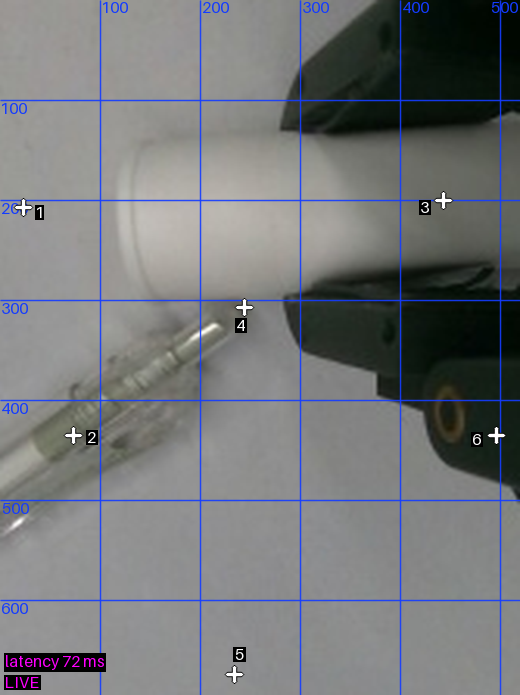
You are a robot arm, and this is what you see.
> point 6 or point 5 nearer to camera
Point 6 sits closer.
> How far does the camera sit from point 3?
Roughly 0.075m from the viewpoint.
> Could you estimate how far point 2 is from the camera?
About 0.114m from the camera.
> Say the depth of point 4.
Estimated at 0.115m.
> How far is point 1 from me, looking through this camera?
Maybe 0.121m.
